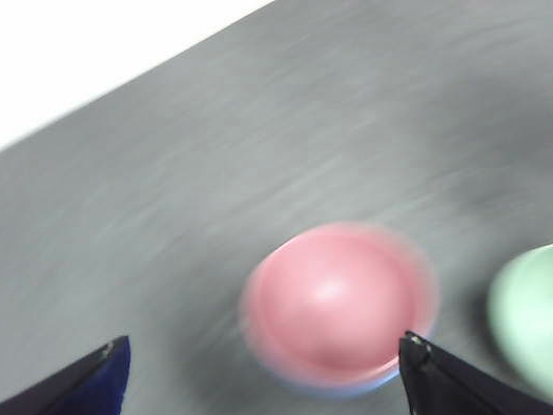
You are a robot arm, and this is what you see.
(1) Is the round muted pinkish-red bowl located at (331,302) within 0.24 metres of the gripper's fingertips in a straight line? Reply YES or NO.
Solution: NO
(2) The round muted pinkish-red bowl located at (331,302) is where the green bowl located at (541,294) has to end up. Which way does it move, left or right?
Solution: Left
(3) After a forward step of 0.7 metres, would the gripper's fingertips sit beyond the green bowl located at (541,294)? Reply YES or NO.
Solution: YES
